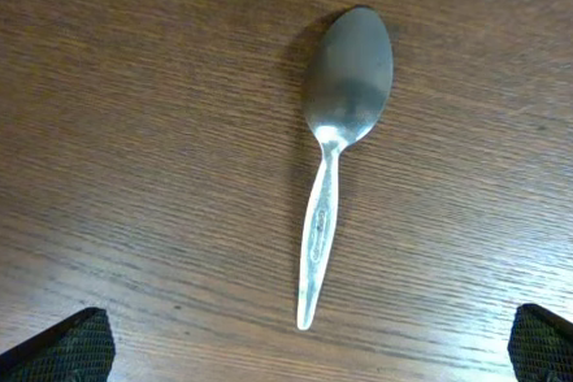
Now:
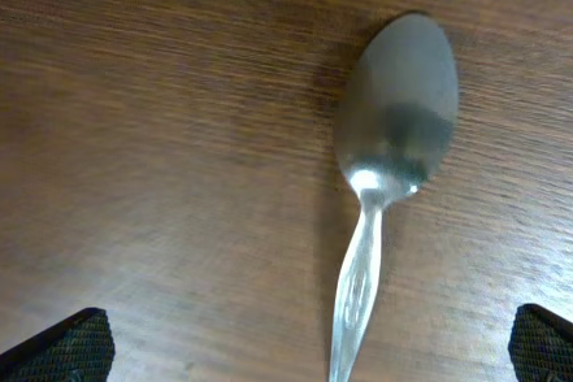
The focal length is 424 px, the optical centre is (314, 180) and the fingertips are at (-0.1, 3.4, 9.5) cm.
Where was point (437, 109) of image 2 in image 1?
[378, 77]
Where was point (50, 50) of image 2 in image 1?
[77, 27]
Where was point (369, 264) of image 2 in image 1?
[329, 202]
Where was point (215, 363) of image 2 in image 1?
[199, 304]
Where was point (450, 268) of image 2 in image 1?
[393, 212]
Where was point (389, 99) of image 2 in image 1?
[342, 70]
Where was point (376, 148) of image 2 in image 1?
[334, 106]
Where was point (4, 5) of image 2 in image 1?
out of view
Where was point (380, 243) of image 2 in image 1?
[337, 183]
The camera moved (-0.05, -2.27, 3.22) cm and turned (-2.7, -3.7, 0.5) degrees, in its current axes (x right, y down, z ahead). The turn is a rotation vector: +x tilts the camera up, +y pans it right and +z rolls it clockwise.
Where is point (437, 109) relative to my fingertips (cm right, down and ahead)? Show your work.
In image 1: (378, 77)
Lens distortion: small
Corrected for the turn = (378, 77) rotated by (2.7, 3.7, -0.5) degrees = (406, 54)
Disparity in y = 54 - 109 = -55 px
Pixels from centre = 54 - 180 = -126 px
Depth = (focal length · move down - pixels from centre · move ahead) / disparity = (424 · (-2.27) - (-126) · 3.22) / (-55) = (-962.48 - (-405.72)) / (-55) = -556.76 / (-55) = 10.1 cm
Right of the camera = (x - centre x) · depth / focal length = (437 - 314) · 10.1 / 424 = 2.9 cm
Down from the camera = (y - centre y) · depth / focal length = (109 - 180) · 10.1 / 424 = -1.7 cm
From the fingertips = (right, down, depth) - fingertips = (2.9, -1.7, 10.1) - (-0.1, 3.4, 9.5) = (3.0, -5.1, 0.6) cm
If I closed now, would that point be between the fingertips? no
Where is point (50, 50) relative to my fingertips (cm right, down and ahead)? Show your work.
In image 1: (77, 27)
Lens distortion: small
Corrected for the turn = (77, 27) rotated by (2.7, 3.7, -0.5) degrees = (107, 12)
Disparity in x = 107 - 50 = 57 px
Pixels from centre = 107 - 314 = -207 px
Depth = (focal length · move right - pixels from centre · move ahead) / disparity = (424 · (-0.05) - (-207) · 3.22) / 57 = (-21.2 - (-666.54)) / 57 = 645.34 / 57 = 11.3 cm
Right of the camera ≈ -7.2 cm
Down from the camera ≈ -3.5 cm
From the fingertips = (right, down, depth) - fingertips = (-7.2, -3.5, 11.3) - (-0.1, 3.4, 9.5) = (-7.1, -6.9, 1.8) cm
If I closed now, would that point be between the fingertips? no
